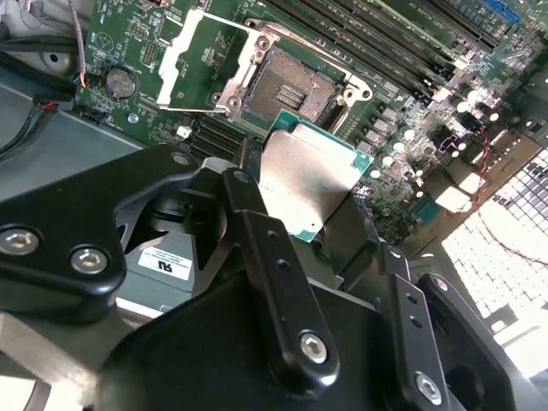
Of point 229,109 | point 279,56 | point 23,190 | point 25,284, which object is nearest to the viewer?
point 25,284

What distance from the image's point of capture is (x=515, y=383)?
8.4 centimetres

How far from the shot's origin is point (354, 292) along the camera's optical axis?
4.69 inches

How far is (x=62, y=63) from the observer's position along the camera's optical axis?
25.5cm

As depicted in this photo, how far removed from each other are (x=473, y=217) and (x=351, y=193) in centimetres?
16.6

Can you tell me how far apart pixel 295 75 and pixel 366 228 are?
148 millimetres

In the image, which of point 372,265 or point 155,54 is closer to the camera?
point 372,265

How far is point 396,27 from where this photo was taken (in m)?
0.220

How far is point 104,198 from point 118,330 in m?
0.030

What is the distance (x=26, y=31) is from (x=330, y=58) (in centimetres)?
22.3

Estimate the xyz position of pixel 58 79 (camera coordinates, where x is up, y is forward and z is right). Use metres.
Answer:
(0.097, 0.263, -0.168)

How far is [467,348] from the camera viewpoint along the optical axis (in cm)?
9.5

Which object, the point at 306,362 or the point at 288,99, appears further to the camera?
the point at 288,99

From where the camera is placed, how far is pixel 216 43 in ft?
0.758

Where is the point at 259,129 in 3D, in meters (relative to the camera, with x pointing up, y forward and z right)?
(0.058, 0.265, -0.010)

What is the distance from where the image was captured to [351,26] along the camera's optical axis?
220 millimetres

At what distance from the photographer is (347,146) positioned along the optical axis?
14.4 centimetres

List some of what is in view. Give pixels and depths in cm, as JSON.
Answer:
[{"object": "cpu cover", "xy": [201, 64], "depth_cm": 23.9}]
